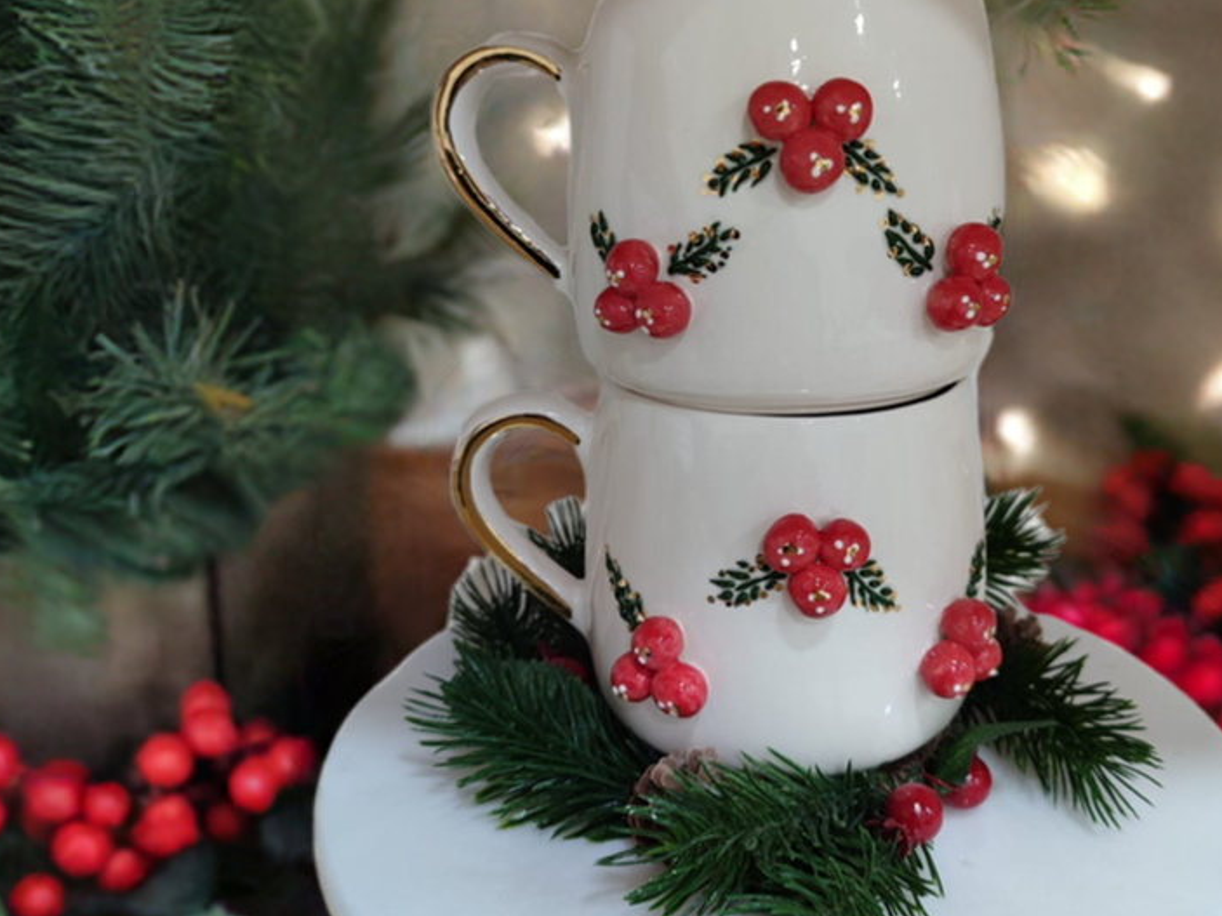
Give the depth of the spot at (793,576) relative to the camera. Tell me briefly.
Depth: 41.9 cm.
Give the depth of the pine sprig located at (783,869) relative to the camera. Tell me briefly.
Depth: 40.0 cm.
Give the depth of the white ceramic mug located at (743,195) relative to the camera. Tell me briefly.
Depth: 40.2 cm.
Give the depth of the spot at (391,760) relative to the camera. Tell me briefly.
Depth: 46.6 cm.
Give the depth of the spot at (673,160) relative to the camera. Tell me briefly.
Depth: 40.6 cm.
